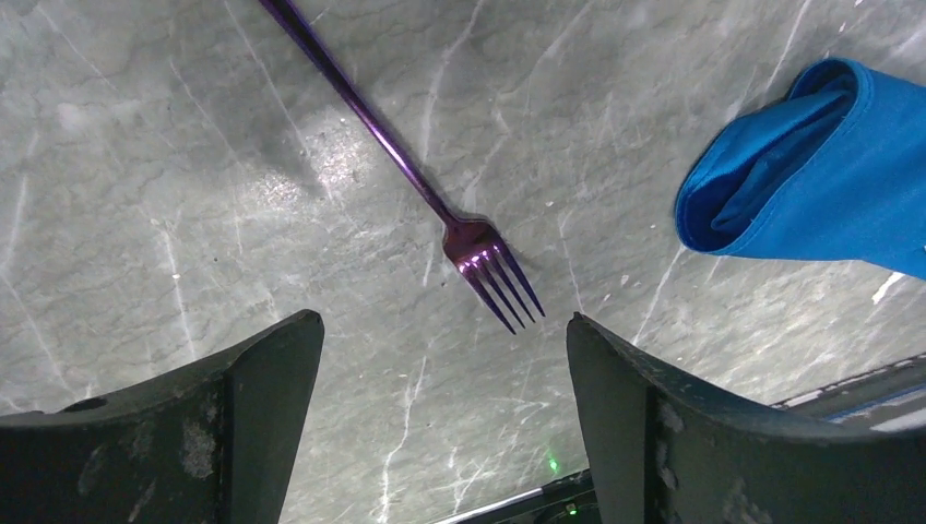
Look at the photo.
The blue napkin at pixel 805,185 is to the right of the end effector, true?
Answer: yes
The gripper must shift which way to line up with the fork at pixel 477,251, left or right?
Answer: right
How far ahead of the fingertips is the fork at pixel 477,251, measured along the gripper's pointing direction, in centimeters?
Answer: 5.3 cm
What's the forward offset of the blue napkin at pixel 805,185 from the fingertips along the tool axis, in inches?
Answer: 2.5 in
